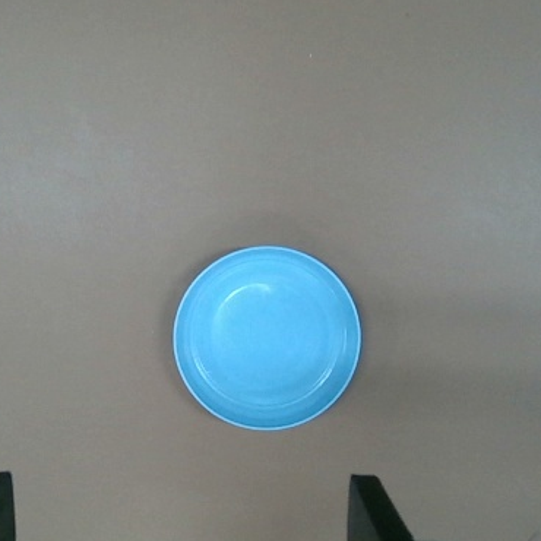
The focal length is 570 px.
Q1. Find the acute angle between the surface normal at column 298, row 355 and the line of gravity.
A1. 1°

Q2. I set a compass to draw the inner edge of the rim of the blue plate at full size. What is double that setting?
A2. 188 mm

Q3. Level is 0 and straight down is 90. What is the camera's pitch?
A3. 84°

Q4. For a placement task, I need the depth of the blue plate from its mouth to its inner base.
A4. 21 mm

